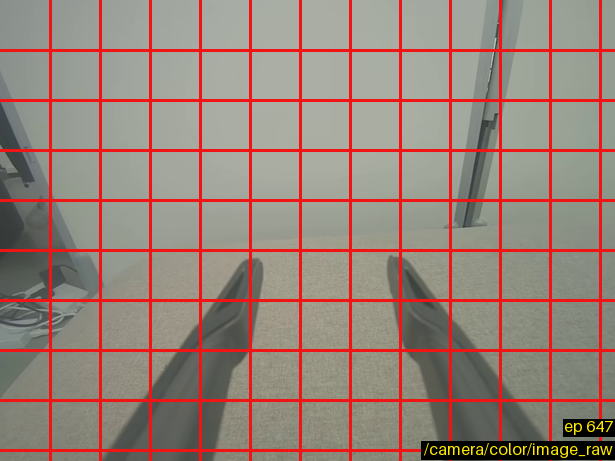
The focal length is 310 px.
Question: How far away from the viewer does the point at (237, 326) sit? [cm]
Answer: 8.0 cm

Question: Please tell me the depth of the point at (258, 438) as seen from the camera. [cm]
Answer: 22.8 cm

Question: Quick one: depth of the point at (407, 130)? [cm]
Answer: 70.6 cm

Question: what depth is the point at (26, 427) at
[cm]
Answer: 26.0 cm

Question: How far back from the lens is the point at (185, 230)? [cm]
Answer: 78.9 cm

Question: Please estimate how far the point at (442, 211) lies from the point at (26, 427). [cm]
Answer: 82.4 cm

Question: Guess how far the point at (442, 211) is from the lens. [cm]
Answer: 79.2 cm

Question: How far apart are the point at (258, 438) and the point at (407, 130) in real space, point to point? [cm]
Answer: 66.9 cm

